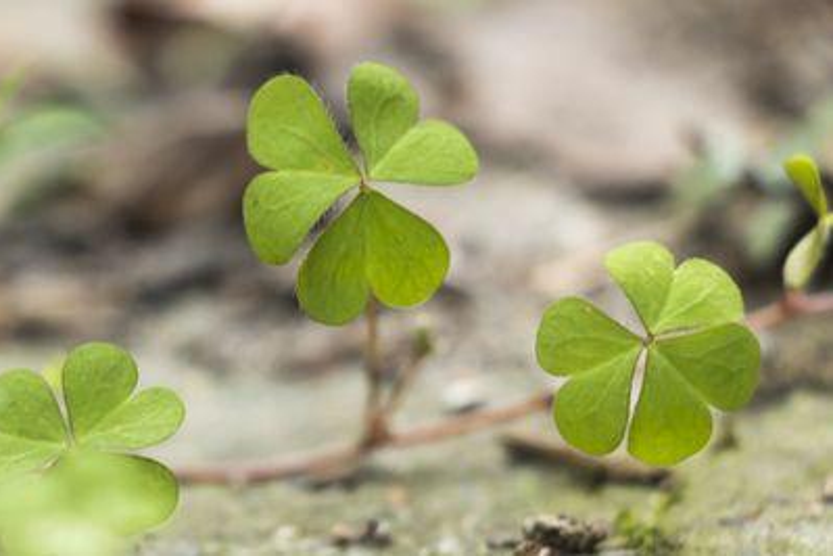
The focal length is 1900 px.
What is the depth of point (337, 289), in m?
0.135
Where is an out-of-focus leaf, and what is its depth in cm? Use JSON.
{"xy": [78, 427], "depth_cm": 12.8}
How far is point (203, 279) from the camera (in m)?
0.215
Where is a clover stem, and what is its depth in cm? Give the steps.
Location: (372, 379)
Endpoints: (372, 299), (372, 444)
Size in pixels = 444 - 299 = 145 px
Physical size ~ 1.2 cm
Distance from the camera = focal length * physical size / size in pixels = 1900 * 1.2 / 145 = 15.7 cm
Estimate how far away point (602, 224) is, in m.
0.215
